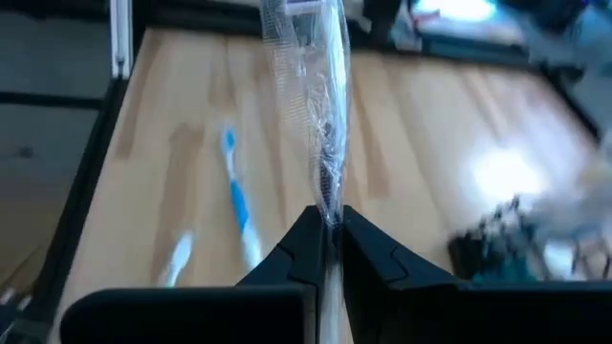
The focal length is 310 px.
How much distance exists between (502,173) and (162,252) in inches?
17.22

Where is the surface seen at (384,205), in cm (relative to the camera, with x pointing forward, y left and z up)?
(36.0, -9.3, -4.3)

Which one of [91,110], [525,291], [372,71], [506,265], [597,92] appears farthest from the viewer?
[597,92]

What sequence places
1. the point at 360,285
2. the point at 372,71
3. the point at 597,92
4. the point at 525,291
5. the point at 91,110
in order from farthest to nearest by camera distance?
1. the point at 597,92
2. the point at 372,71
3. the point at 91,110
4. the point at 360,285
5. the point at 525,291

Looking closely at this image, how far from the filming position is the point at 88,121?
0.342 metres

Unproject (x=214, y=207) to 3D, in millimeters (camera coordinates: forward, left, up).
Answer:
(314, 90, -39)

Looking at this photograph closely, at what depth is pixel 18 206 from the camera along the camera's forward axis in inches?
10.93

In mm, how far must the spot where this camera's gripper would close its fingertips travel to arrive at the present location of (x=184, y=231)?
226

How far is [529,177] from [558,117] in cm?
19.5

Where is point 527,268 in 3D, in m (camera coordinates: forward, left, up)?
(0.252, -0.182, -0.081)

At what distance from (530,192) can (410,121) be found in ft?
0.613

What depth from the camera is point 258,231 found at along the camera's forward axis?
0.309 metres

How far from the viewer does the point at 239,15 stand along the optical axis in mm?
484

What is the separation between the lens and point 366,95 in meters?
0.466

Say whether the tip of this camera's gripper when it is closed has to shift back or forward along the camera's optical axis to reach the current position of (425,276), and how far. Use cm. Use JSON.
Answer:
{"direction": "back", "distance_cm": 4.8}

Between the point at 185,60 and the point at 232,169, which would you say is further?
the point at 185,60

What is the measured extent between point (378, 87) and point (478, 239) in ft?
0.882

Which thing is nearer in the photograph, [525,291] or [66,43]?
[525,291]

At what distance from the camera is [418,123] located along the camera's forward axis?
45.3 centimetres

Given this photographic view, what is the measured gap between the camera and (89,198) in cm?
29.4

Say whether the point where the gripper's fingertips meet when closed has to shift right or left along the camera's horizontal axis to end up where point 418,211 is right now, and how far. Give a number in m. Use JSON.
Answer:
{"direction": "right", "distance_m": 0.123}

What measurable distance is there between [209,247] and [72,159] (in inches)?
6.72

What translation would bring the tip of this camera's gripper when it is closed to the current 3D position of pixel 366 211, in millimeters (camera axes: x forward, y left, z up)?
(242, -60, -30)

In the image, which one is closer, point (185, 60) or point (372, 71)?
point (185, 60)

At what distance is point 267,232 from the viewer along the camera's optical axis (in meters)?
0.310

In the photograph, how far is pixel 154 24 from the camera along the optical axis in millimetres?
446

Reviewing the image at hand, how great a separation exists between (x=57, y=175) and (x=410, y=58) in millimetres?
529
